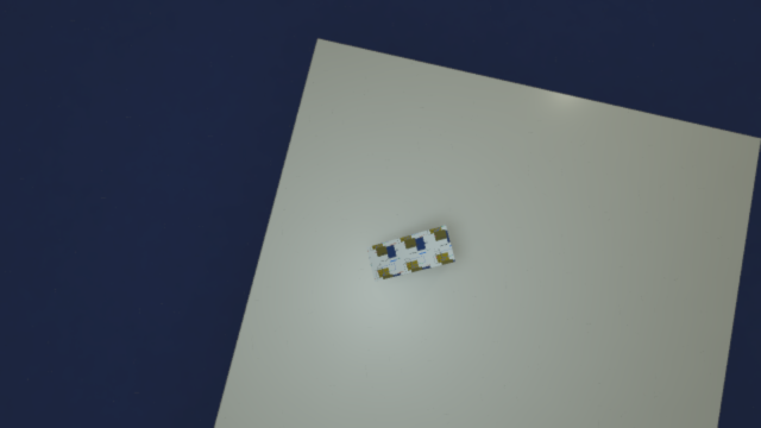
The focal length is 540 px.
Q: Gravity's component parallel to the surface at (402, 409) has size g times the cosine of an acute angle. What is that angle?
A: 90 degrees
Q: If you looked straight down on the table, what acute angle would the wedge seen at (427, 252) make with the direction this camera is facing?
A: 77 degrees
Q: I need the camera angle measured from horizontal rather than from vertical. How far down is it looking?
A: 83 degrees
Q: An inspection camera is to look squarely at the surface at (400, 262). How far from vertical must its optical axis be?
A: 27 degrees
